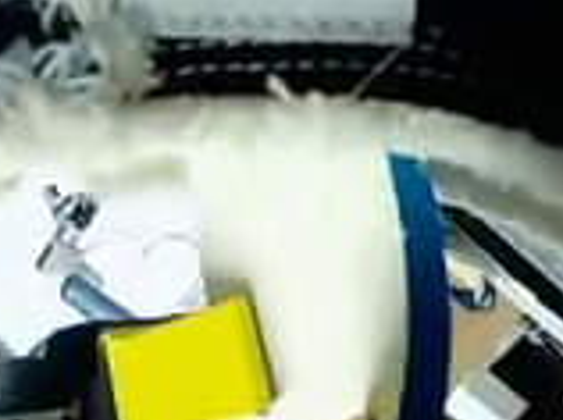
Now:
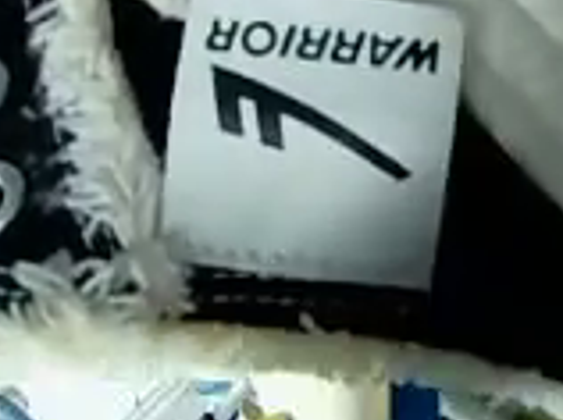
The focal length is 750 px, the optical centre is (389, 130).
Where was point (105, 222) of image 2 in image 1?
[62, 3]
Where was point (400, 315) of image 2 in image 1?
[377, 72]
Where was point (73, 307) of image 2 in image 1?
[33, 96]
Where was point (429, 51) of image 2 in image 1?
out of view
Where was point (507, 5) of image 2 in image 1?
out of view
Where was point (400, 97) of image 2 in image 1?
out of view
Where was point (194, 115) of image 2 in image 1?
out of view
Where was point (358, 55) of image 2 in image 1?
out of view
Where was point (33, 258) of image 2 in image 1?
out of view
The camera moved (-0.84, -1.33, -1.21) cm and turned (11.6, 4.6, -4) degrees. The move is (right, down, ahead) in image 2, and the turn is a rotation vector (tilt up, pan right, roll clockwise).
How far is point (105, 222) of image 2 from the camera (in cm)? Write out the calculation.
In image 1: (62, 3)
Lens distortion: too large to triangulate
Depth: about 9.1 cm
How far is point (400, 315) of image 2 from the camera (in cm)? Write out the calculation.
In image 1: (377, 72)
Lens distortion: small
With the camera's turn undone = (377, 72) rotated by (-11.6, -4.6, 4) degrees = (315, 222)
Disparity in y = 222 - 315 = -93 px
Pixels from centre = 222 - 130 = 92 px
Depth = (focal length * move down - pixels from centre * move ahead) / disparity = (750 * (-1.33) - 92 * (-1.21)) / (-93) = (-997.5 - (-111.32)) / (-93) = -886.18 / (-93) = 9.5 cm
